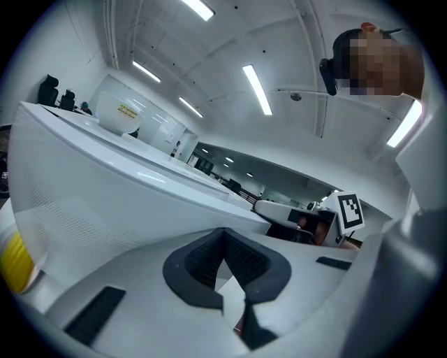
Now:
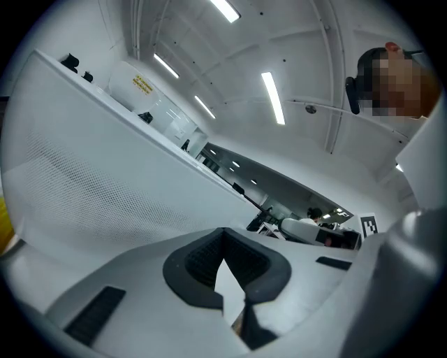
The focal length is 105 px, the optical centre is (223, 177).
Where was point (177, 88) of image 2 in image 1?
[161, 92]
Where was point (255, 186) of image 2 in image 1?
[252, 178]
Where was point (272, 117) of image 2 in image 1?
[258, 109]
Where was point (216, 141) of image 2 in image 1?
[207, 140]
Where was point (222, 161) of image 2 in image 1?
[215, 159]
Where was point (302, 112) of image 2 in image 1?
[287, 100]
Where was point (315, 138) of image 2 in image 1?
[304, 124]
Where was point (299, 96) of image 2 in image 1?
[283, 85]
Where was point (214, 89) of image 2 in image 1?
[198, 88]
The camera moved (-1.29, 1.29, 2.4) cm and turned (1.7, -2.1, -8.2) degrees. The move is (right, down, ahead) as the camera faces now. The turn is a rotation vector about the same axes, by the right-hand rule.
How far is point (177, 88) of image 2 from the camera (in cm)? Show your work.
In image 1: (161, 92)
Lens distortion: too large to triangulate
Estimated depth ≈ 373.8 cm
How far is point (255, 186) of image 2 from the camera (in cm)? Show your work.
In image 1: (252, 178)
Lens distortion: small
With the camera's turn undone = (252, 178) rotated by (-1.7, 2.1, 8.2) degrees = (256, 186)
Disparity in x = 256 - 255 = 1 px, too small to triangulate
Estimated depth ≈ 502.8 cm
